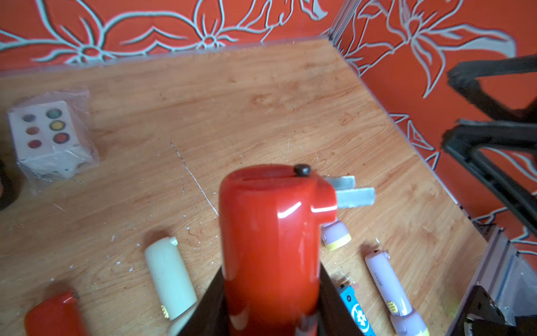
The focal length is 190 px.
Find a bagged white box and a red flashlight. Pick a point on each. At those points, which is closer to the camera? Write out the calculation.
Bagged white box: at (52, 136), depth ≈ 24.7 cm
Red flashlight: at (270, 232), depth ≈ 5.8 cm
Comparison: 5.8 < 24.7
Answer: red flashlight
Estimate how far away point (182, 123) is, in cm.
35.6
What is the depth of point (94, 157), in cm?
26.7
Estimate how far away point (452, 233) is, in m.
0.45
